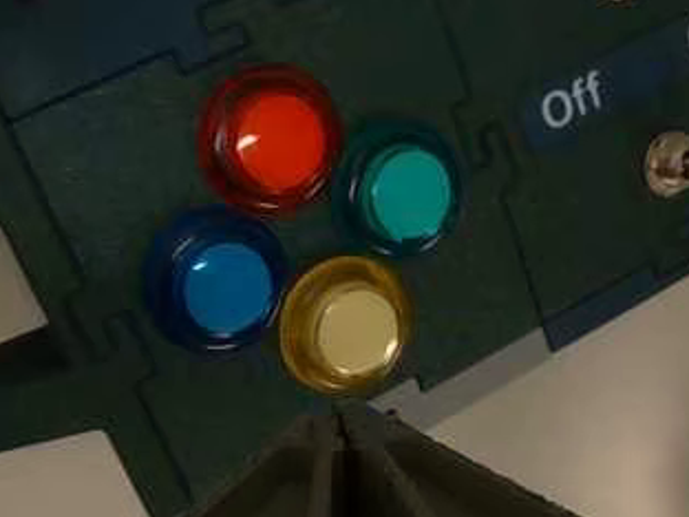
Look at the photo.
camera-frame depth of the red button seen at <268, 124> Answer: 20.0 cm
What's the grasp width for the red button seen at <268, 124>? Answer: 3.0 cm
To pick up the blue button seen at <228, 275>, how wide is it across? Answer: 2.0 cm
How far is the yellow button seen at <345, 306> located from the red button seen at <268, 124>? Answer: 4.4 cm
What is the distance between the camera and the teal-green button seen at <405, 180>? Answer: 21.3 cm
